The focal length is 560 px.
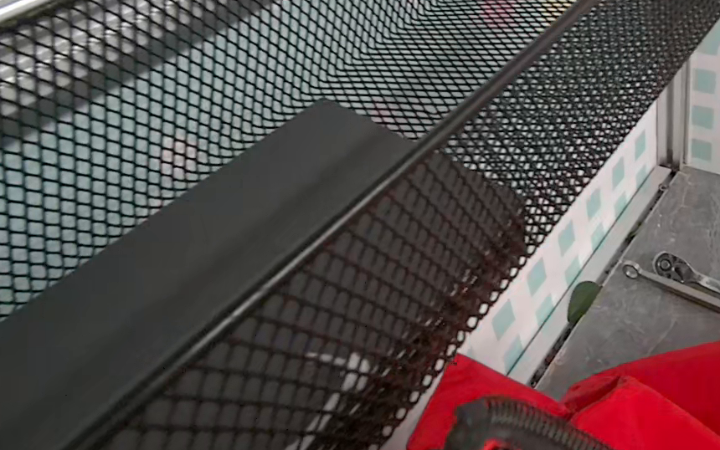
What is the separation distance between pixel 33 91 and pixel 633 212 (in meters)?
0.627

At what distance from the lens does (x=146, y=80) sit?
0.234 metres

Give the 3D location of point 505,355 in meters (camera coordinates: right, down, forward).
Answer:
(0.147, 0.120, 0.550)

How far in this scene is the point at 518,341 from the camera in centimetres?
55.9

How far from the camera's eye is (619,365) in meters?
0.500

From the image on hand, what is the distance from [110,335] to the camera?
6.93 inches

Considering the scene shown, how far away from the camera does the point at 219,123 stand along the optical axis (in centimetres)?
26.3

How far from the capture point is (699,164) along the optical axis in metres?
0.686

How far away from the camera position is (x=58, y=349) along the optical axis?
178 mm

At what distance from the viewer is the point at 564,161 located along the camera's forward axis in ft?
0.602

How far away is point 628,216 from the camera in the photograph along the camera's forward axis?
25.43 inches

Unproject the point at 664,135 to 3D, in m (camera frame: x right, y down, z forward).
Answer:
(0.399, -0.109, 0.669)

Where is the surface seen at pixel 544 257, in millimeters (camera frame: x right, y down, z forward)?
(192, 31, 557)

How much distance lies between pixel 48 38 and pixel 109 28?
1.9cm

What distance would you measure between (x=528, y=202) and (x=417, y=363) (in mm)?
60
